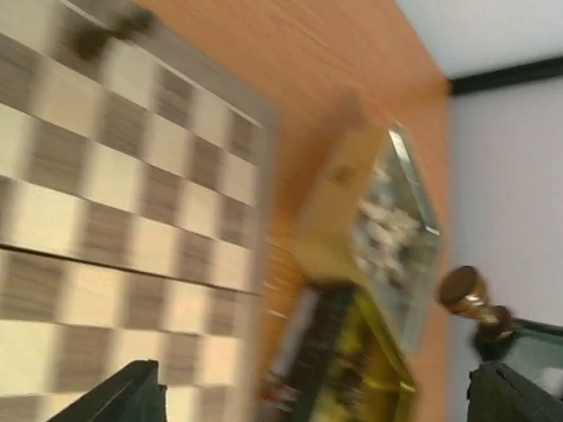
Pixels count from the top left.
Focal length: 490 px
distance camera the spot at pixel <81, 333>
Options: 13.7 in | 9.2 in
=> 9.2 in
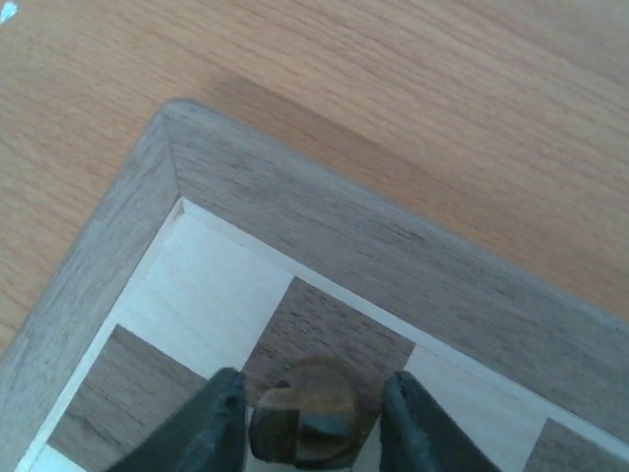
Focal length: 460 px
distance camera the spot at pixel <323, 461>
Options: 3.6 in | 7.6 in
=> 3.6 in
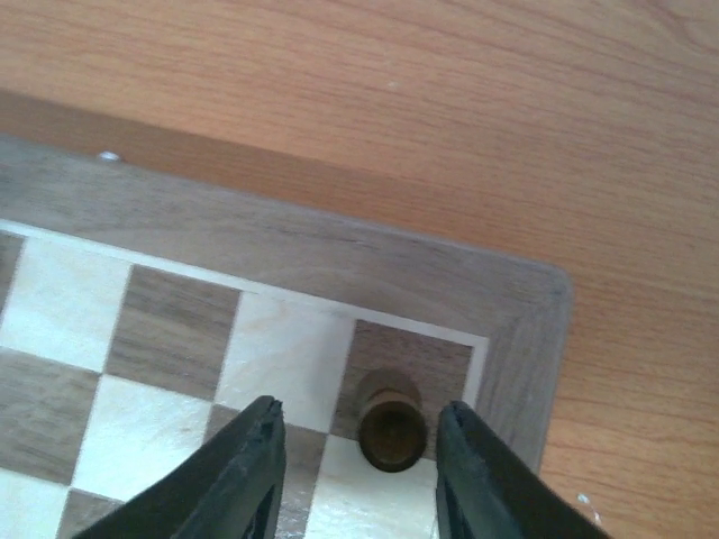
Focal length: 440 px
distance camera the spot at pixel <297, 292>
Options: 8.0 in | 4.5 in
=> 4.5 in
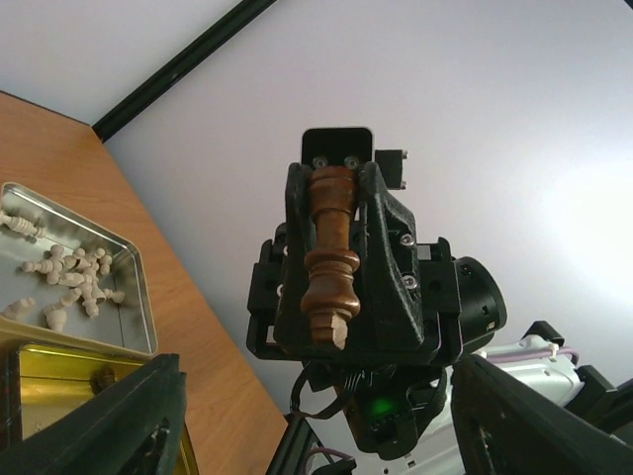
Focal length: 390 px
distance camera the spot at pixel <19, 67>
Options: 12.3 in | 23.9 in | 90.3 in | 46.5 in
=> 23.9 in
